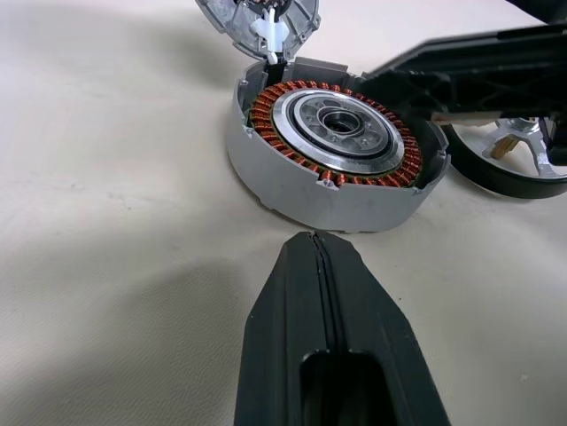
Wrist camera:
Of pixel x=143, y=177 and pixel x=122, y=94, which one is farther from the camera? Tell me briefly.
That's pixel x=122, y=94.
Of pixel x=431, y=289 and pixel x=334, y=276, which one is farther from the camera? Tell me briefly.
That's pixel x=431, y=289.
Of pixel x=547, y=240 and pixel x=129, y=175, which one is farther from the camera? Tell me briefly.
That's pixel x=547, y=240.
